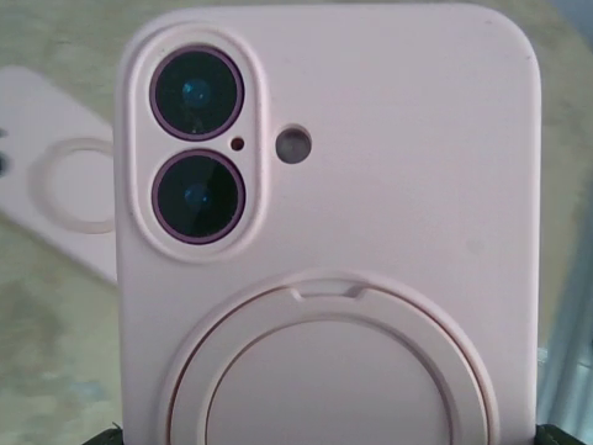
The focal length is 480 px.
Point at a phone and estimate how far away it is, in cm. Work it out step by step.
Position in the image: (327, 165)
Endpoints: (120, 292), (536, 292)
Span in the image = 536 - 120 = 416 px
Real span ~ 7.2 cm
Depth = focal length * real span / span in the image = 480 * 7.2 / 416 = 8.3 cm
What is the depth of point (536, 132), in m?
0.08
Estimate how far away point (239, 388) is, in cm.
8.3
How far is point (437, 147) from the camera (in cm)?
8.1
